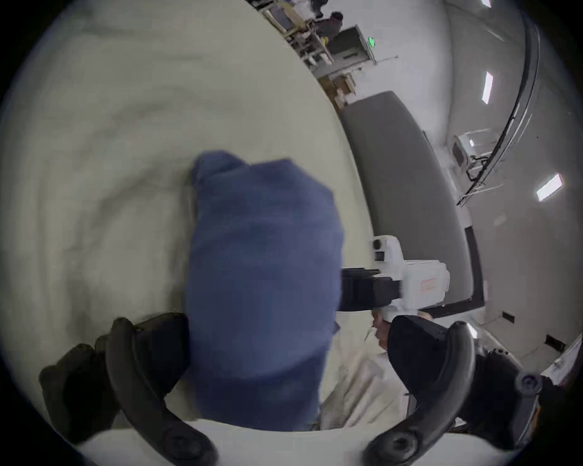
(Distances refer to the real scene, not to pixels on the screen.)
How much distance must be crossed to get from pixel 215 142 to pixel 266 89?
20.8 centimetres

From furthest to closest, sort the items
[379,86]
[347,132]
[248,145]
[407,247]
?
[379,86]
[347,132]
[407,247]
[248,145]

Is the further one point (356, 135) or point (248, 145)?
point (356, 135)

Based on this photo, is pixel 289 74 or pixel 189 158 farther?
pixel 289 74

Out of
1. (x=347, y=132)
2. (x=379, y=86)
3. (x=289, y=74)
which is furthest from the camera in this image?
(x=379, y=86)

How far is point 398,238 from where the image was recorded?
0.805 metres

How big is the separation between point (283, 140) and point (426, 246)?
847 millimetres

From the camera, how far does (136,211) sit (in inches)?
3.15

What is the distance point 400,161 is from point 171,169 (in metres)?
1.089

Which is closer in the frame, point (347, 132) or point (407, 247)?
point (407, 247)

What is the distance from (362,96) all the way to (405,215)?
7169 millimetres

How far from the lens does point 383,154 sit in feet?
3.008

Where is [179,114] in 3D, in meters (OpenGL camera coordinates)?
(-0.095, 0.100, -0.110)

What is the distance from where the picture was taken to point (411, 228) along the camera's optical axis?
77.4 centimetres

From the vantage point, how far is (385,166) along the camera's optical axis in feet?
2.945

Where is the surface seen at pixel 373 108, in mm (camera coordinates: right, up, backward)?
(589, 902, -994)

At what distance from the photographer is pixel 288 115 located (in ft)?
0.987

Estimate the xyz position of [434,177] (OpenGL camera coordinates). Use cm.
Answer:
(76.3, 29.4, -72.1)

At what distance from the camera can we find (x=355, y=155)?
3.341ft

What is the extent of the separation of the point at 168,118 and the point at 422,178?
1.057 meters

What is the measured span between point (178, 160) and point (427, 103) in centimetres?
947.9

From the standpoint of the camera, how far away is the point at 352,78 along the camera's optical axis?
172.10 inches

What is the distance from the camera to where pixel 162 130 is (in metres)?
0.097
